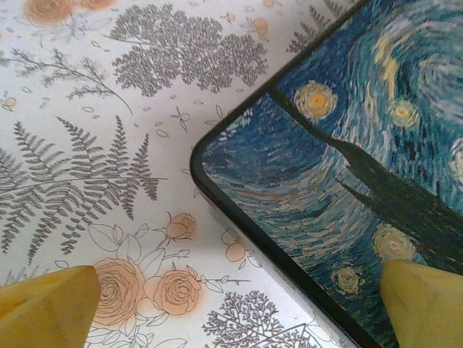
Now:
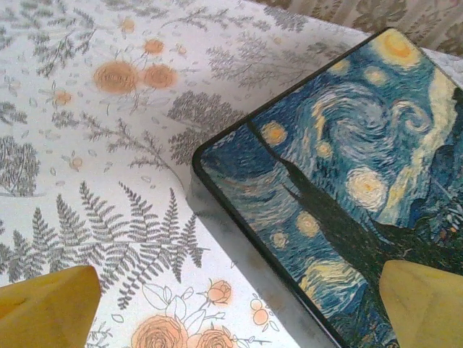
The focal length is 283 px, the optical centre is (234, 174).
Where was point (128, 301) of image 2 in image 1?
[73, 245]
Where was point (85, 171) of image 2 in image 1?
[19, 110]
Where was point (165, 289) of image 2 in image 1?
[115, 228]
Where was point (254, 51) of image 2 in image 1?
out of view
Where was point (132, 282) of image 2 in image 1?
[77, 223]
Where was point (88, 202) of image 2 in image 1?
[24, 143]
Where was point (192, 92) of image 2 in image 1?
[138, 6]
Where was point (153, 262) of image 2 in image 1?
[100, 199]
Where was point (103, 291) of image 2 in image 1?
[44, 236]
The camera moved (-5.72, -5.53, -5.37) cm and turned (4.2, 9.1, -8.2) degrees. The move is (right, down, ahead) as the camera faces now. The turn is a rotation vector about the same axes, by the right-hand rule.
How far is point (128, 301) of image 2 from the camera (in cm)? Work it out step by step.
In image 1: (73, 245)
Lens distortion: small
Corrected for the turn = (73, 245) rotated by (-4.2, -9.1, 8.2) degrees = (-9, 247)
Parallax in x = -9 − 128 = -137 px
Pixels from centre = -9 − 234 = -243 px
Depth = (focal length × move right − pixels from centre × move ahead) / parallax = (283 × (-5.72) − (-243) × (-5.37)) / (-137) = (-1618.76 − 1304.91) / (-137) = -2923.67 / (-137) = 21.3 cm
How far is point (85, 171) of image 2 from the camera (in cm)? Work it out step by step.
In image 1: (19, 110)
Lens distortion: small
Corrected for the turn = (19, 110) rotated by (-4.2, -9.1, 8.2) degrees = (-45, 87)
Parallax in x = -45 − 85 = -130 px
Pixels from centre = -45 − 234 = -279 px
Depth = (focal length × move right − pixels from centre × move ahead) / parallax = (283 × (-5.72) − (-279) × (-5.37)) / (-130) = (-1618.76 − 1498.23) / (-130) = -3116.99 / (-130) = 24.0 cm
